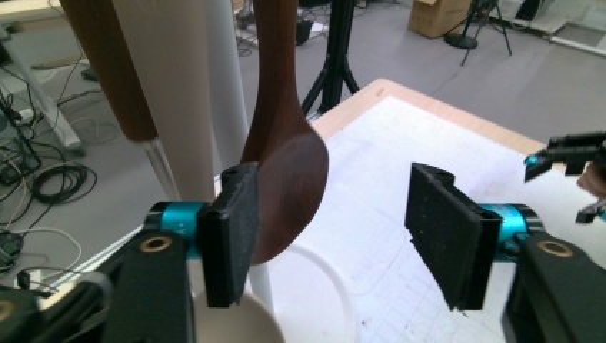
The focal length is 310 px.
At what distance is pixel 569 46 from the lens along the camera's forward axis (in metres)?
2.745

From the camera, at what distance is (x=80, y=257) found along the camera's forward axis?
3.543 feet

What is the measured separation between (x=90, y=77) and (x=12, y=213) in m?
1.063

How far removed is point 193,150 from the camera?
13.5 centimetres

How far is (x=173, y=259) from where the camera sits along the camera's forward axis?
6.3 centimetres

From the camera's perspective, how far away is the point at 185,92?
0.116 metres

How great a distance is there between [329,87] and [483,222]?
5.424ft

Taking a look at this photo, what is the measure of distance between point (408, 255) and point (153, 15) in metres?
0.434

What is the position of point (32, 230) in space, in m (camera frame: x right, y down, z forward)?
(-1.009, 0.222, 1.145)

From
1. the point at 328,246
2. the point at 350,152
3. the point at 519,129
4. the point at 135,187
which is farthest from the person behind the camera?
the point at 519,129

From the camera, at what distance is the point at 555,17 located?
3117mm

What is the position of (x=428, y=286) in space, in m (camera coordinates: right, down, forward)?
(0.166, 0.154, 0.412)

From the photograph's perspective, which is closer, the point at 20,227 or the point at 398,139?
the point at 398,139

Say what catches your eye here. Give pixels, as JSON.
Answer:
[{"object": "dark wooden spoon", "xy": [286, 179]}]

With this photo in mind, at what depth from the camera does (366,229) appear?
1.547 feet

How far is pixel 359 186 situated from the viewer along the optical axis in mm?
533

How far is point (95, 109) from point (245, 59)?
1.017 meters

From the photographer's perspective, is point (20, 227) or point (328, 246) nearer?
point (328, 246)
